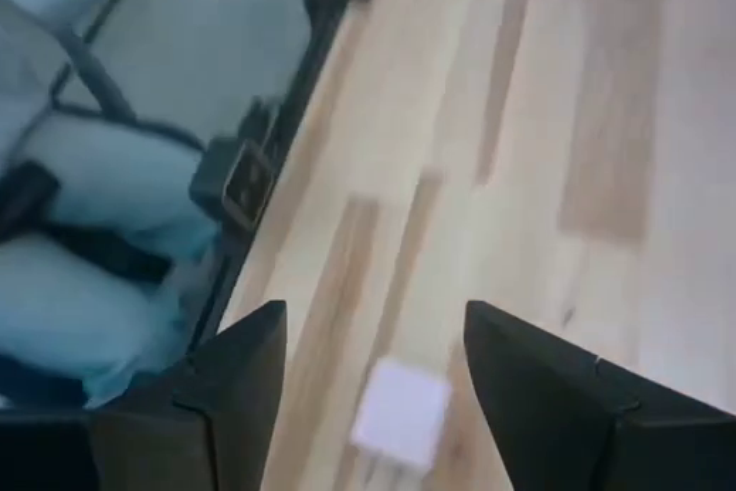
Can I get the width of the small pale cube at <396, 432>?
(A) 119 millimeters (B) 69 millimeters (C) 40 millimeters (D) 23 millimeters
Answer: (C)
How far is the small pale cube at <396, 432> from where the picture was taken?
(A) 389 millimeters (B) 222 millimeters
Answer: (B)
